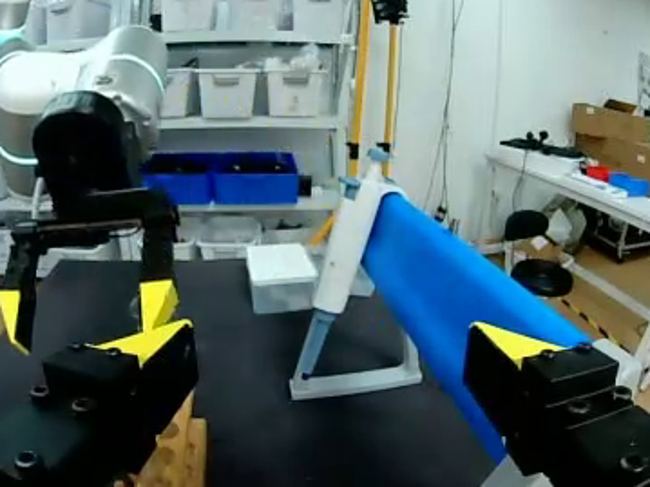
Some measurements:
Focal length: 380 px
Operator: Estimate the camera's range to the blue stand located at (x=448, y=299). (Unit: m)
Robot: The depth is 0.204 m.
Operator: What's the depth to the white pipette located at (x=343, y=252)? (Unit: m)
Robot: Estimated at 0.316 m.
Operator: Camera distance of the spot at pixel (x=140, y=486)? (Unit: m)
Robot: The depth is 0.222 m.
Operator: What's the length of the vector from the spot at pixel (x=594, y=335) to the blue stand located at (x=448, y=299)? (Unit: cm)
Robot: The distance is about 205.8 cm.
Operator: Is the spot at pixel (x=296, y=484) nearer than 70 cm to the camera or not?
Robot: Yes.
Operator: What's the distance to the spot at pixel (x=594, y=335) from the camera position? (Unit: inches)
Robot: 64.9 in, roughly.
